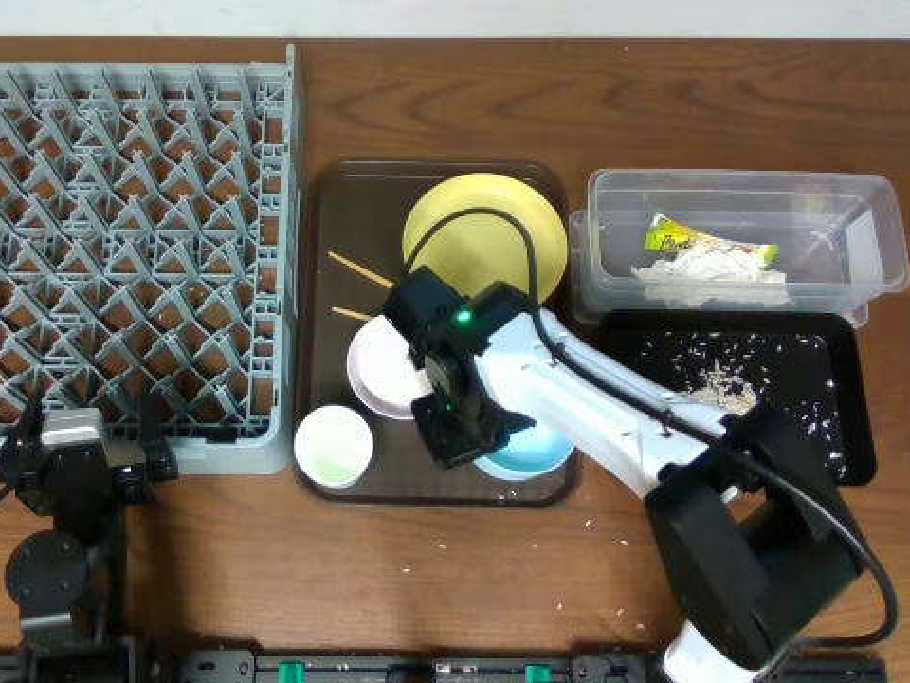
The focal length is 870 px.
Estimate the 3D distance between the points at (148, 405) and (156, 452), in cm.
4.5
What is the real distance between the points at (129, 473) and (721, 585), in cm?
44.8
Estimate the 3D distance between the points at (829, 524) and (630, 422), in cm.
11.6
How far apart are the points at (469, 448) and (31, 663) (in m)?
0.396
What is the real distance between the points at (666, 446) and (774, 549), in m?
0.080
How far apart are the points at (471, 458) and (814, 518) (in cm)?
35.3
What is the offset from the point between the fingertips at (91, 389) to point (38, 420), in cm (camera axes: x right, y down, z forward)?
-4.3, 2.6, -0.9
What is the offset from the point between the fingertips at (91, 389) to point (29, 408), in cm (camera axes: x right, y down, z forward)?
-4.5, 1.4, -2.7
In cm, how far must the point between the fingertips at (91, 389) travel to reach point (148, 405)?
6.1
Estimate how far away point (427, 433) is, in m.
0.787
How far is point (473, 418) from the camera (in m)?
0.732
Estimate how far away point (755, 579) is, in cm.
45.8
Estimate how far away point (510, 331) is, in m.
0.607
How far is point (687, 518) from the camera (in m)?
0.447
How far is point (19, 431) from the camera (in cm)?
71.2
